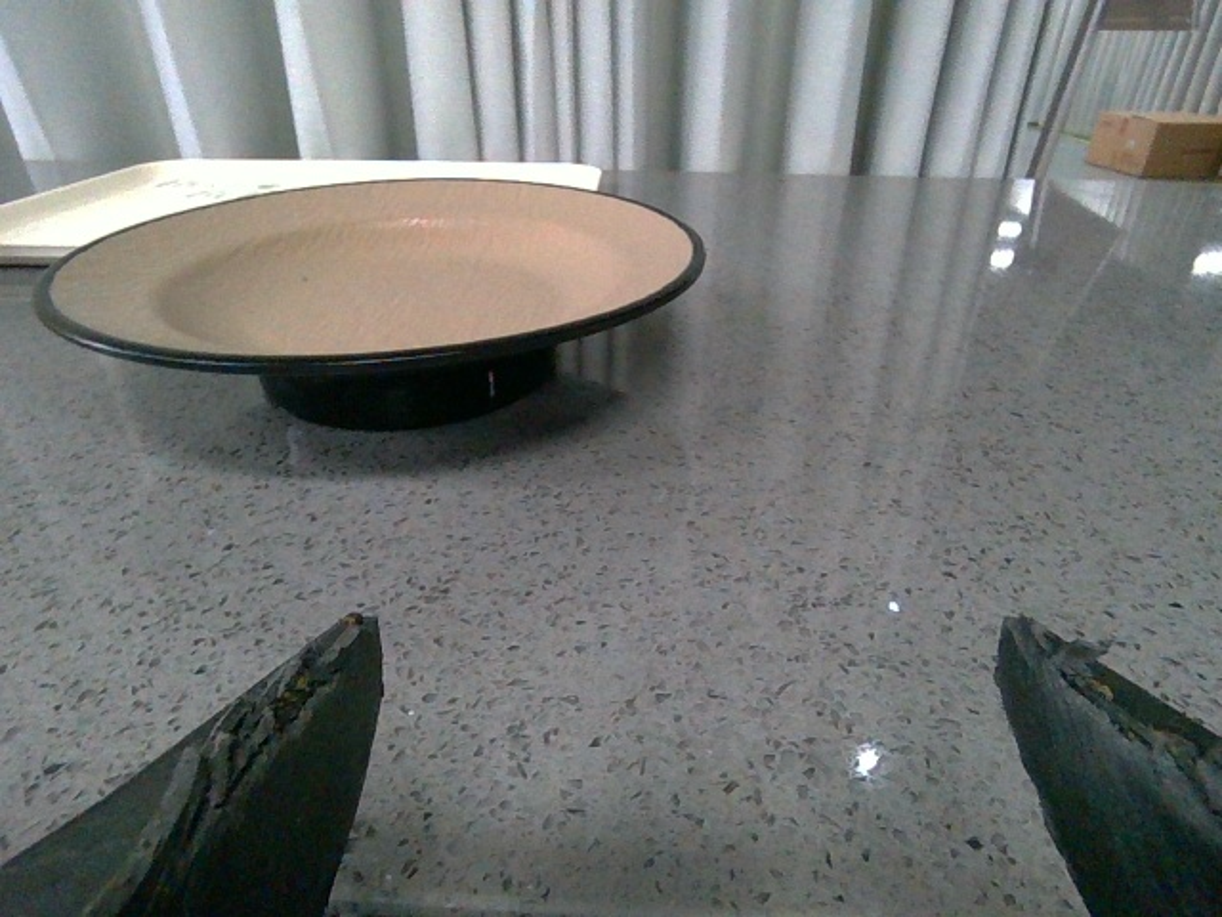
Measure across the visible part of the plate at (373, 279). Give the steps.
Actual span ~ 18.7 cm
Edges: (46, 326), (686, 289)
Span in pixels = sqrt((686 - 46)**2 + (326 - 289)**2) = 641 px
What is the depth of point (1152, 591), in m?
0.19
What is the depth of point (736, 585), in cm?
18.9
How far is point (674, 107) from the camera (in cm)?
68.7
